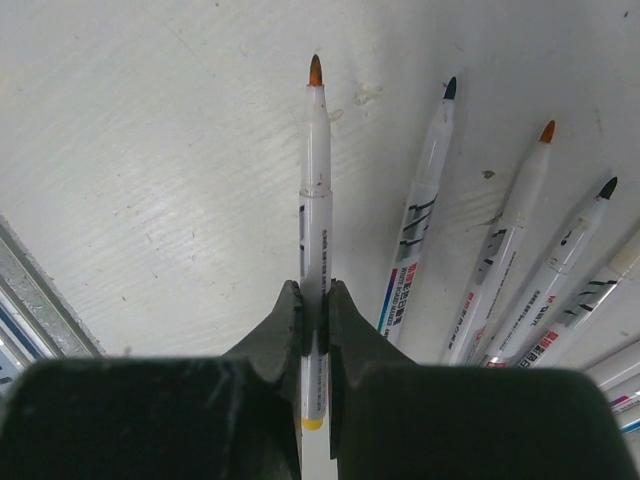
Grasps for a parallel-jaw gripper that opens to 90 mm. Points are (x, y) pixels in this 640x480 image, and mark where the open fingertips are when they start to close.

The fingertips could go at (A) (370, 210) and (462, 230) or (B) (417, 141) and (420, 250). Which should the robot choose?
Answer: A

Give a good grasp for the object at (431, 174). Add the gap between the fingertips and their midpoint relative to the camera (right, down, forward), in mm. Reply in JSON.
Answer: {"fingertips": [[373, 210], [458, 228]], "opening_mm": 33, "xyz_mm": [36, -9, 151]}

